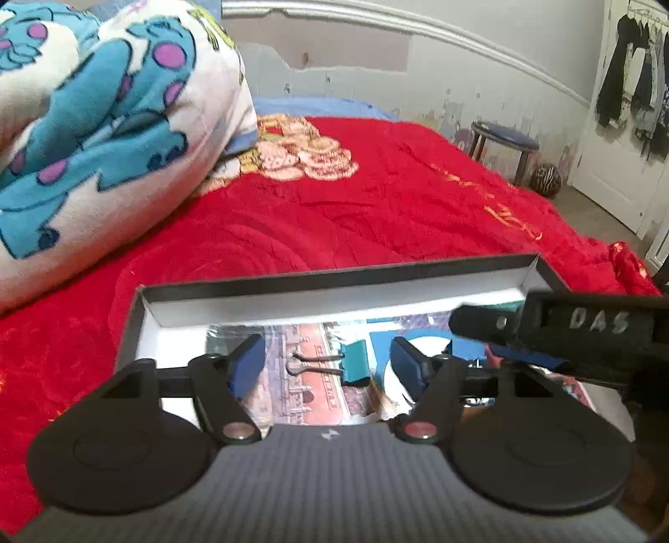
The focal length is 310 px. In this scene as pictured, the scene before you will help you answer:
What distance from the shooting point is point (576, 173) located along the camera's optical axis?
2.058 meters

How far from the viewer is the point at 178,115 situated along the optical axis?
0.229 m

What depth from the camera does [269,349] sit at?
18.7 cm

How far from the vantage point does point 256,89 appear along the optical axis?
0.901 meters

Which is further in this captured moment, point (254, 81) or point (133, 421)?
point (254, 81)

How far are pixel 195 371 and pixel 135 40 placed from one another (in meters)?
0.297

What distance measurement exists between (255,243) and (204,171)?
116 mm

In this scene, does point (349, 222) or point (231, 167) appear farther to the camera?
point (231, 167)

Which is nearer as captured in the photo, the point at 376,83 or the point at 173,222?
the point at 173,222

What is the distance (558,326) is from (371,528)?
7.9 centimetres

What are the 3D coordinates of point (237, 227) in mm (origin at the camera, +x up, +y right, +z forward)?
(37, -91, 291)

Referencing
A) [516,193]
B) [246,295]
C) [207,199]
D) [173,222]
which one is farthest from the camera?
[516,193]

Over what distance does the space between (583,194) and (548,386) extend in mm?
3017

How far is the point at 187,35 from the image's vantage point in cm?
22.4

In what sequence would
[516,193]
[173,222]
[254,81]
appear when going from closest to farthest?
[173,222] < [516,193] < [254,81]

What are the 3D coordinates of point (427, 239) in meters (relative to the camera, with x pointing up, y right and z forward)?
(0.027, 0.096, 0.299)

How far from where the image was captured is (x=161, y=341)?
18.2cm

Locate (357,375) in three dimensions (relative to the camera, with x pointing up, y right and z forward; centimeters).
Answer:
(-6.4, 1.6, 17.5)

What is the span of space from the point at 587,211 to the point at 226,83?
256.1 cm

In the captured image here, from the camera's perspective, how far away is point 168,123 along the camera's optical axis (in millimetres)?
224

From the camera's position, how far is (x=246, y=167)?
394mm

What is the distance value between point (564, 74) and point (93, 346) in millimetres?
2553

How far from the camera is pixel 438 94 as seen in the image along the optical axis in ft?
3.857
